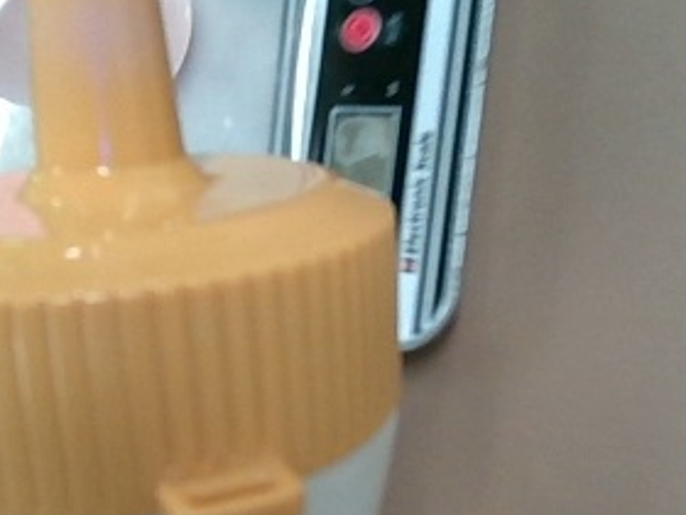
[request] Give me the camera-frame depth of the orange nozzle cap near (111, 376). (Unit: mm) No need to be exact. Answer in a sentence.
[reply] The camera sees the orange nozzle cap near (111, 376) at a depth of 75 mm.
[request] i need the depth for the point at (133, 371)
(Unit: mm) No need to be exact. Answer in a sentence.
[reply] The point at (133, 371) appears at a camera distance of 76 mm.
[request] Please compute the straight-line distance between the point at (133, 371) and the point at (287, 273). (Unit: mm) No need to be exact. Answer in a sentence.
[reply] The direct distance between the point at (133, 371) and the point at (287, 273) works out to 16 mm.
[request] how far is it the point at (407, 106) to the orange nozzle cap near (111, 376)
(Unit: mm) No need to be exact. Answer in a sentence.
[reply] The Euclidean distance from the point at (407, 106) to the orange nozzle cap near (111, 376) measures 223 mm.
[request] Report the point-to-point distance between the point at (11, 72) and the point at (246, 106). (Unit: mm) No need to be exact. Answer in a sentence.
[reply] The distance separating the point at (11, 72) and the point at (246, 106) is roughly 75 mm.
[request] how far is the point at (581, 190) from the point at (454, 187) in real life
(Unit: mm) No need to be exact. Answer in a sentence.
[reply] The estimated distance from the point at (581, 190) to the point at (454, 187) is 38 mm.
